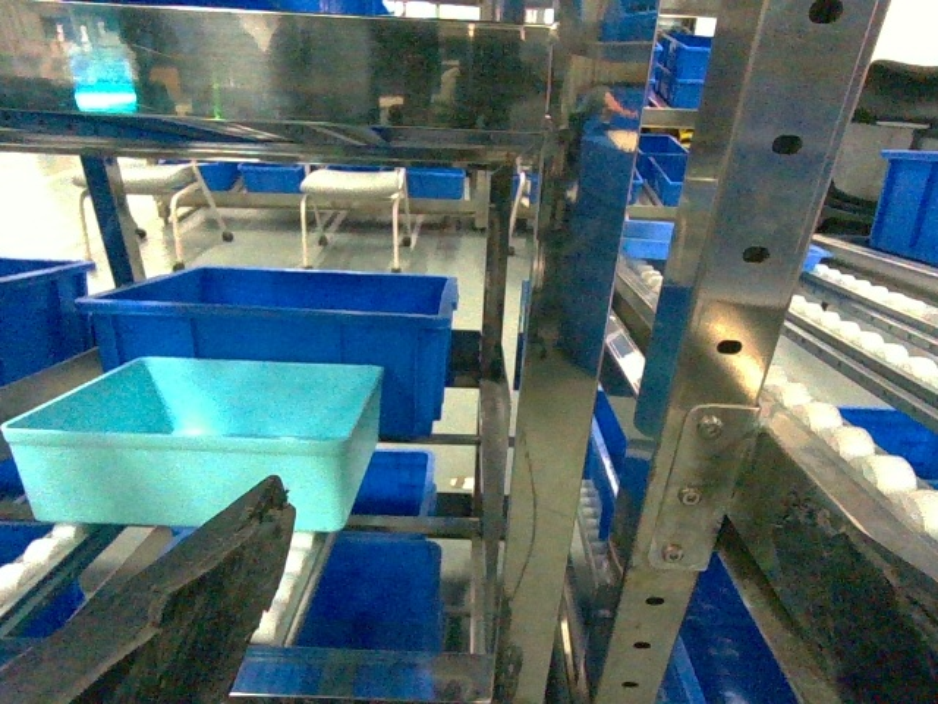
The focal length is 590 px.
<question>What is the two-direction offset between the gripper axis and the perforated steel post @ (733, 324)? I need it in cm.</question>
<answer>right: 11.4, down: 6.0</answer>
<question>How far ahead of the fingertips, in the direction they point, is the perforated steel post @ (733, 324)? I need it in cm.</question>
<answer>18.9</answer>
